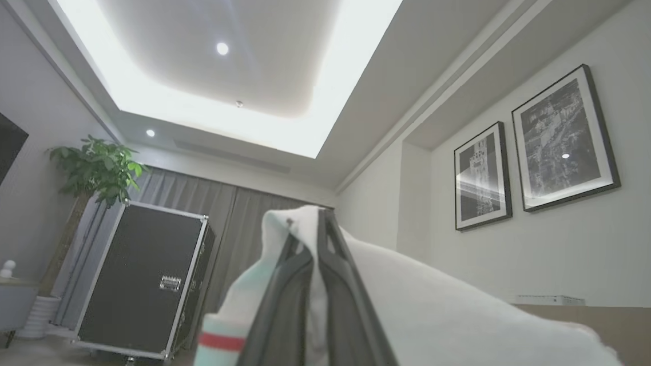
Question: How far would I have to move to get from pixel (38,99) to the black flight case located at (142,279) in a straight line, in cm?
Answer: 170.2 centimeters

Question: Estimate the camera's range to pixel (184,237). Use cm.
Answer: 236.7 centimeters

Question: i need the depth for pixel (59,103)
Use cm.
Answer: 234.1 centimeters

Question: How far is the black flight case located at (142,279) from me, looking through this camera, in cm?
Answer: 215.7 centimeters

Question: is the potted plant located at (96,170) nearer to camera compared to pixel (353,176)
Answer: yes

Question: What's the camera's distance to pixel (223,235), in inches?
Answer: 138.6 inches

